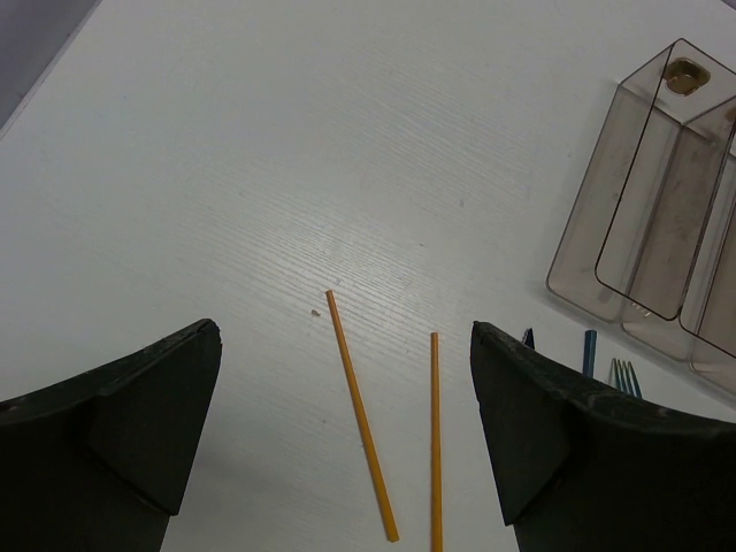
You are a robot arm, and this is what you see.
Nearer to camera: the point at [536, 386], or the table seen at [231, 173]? The point at [536, 386]
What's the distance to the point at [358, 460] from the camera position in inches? 13.0 inches
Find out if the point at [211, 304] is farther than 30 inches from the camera No
